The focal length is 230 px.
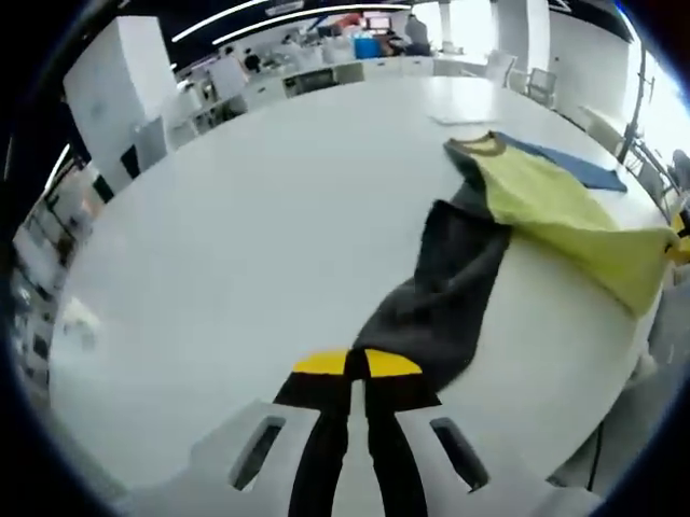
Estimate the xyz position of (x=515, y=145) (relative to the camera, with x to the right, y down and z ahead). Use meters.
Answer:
(0.330, -0.219, 0.343)

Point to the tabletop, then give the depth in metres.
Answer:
(236,215), 0.314 metres

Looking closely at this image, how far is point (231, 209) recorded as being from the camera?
1.075ft

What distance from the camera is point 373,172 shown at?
327mm

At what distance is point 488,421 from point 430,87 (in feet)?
3.10

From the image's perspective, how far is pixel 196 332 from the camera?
203mm

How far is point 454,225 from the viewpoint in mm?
234

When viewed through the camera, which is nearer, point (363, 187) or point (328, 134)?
point (363, 187)

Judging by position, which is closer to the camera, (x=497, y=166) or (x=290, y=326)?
(x=290, y=326)

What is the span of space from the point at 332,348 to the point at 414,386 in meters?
0.12

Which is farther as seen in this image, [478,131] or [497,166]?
[478,131]

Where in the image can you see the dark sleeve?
[442, 291]

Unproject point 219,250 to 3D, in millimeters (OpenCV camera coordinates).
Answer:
(-185, -4, 275)

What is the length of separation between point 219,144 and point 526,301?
0.81 metres

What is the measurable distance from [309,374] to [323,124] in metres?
0.54

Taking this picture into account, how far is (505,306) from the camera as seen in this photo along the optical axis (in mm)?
179

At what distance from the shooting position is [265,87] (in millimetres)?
1616

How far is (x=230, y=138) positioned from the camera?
22.69 inches

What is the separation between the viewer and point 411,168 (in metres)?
0.32
